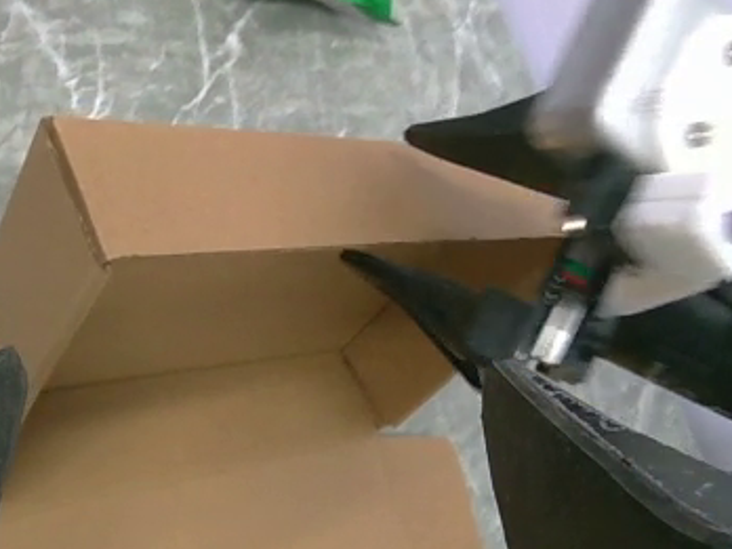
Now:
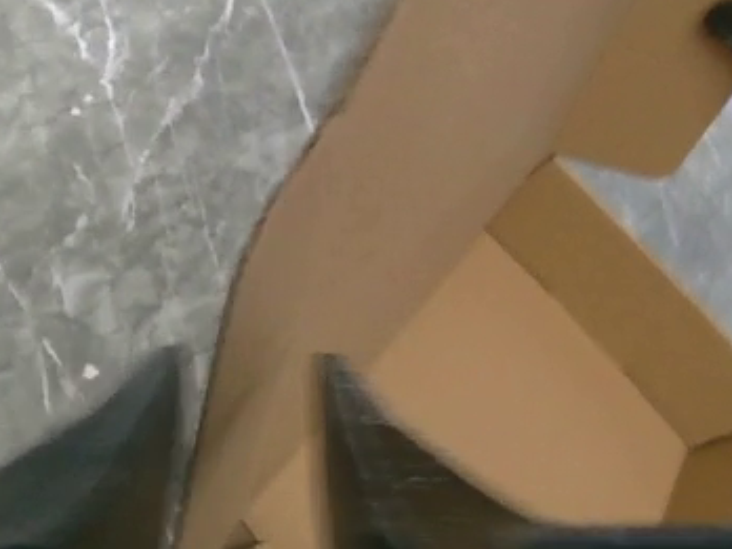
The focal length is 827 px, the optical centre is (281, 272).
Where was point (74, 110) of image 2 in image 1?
hidden
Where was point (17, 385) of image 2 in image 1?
out of view
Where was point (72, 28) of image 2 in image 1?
[70, 82]
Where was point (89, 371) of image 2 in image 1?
hidden
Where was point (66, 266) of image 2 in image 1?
hidden
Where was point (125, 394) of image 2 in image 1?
on the gripper
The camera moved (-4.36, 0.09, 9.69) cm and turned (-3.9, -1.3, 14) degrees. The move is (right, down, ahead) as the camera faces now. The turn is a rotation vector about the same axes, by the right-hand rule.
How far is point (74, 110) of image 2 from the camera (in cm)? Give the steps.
Match in image 1: hidden, so can't triangulate
Depth by eye ≈ 36.4 cm
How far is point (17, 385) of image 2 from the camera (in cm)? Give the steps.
Match in image 1: out of view, so can't triangulate
Depth by eye ≈ 29.8 cm
